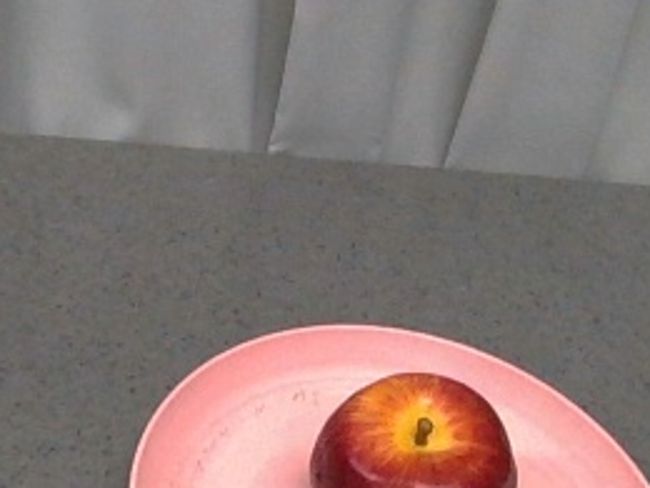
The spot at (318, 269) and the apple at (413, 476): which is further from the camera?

The spot at (318, 269).

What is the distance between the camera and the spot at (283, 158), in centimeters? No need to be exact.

Around 72cm.

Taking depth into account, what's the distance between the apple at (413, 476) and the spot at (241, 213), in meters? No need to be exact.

Around 0.30m.

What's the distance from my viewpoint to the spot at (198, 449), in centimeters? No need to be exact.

Around 46cm.

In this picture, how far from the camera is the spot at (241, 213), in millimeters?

Around 653mm.

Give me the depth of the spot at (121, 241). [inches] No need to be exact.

Around 24in.

